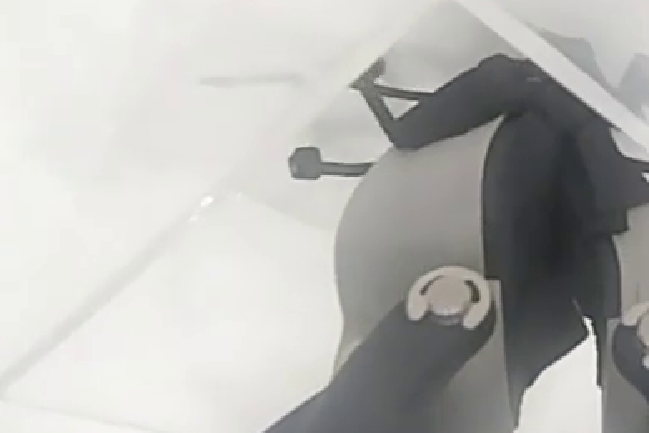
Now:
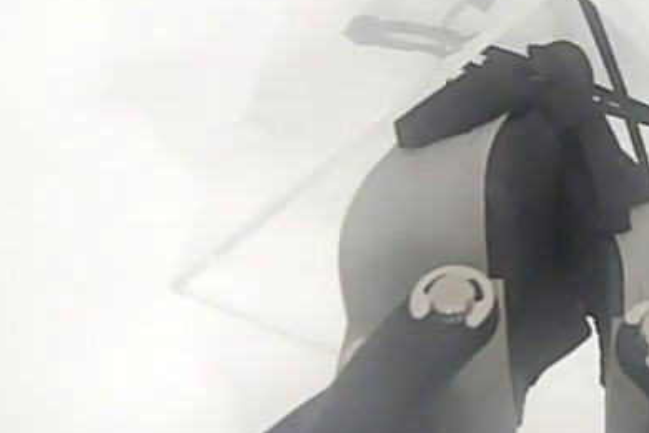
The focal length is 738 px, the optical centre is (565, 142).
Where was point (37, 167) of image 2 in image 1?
out of view
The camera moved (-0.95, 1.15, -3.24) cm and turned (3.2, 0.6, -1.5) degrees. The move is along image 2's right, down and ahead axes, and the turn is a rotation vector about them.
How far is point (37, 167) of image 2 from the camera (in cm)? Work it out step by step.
Match in image 1: out of view, so can't triangulate
Depth by eye ≈ 16.8 cm
